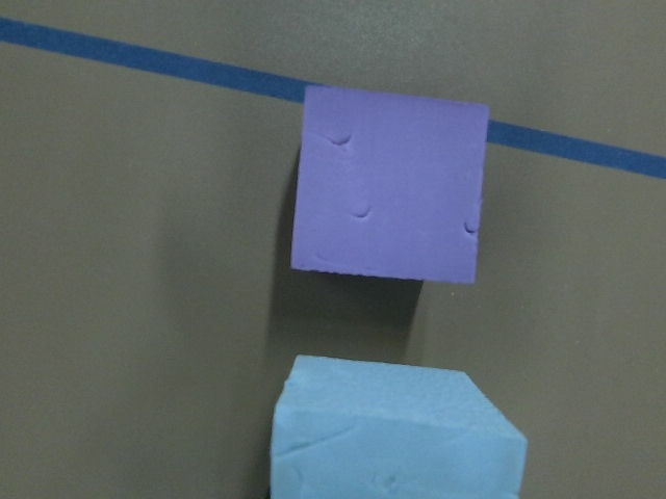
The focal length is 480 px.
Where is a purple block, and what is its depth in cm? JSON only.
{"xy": [391, 166], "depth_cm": 15.6}
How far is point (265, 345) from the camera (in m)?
0.214
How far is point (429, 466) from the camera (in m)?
0.121
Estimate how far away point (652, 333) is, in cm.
22.6
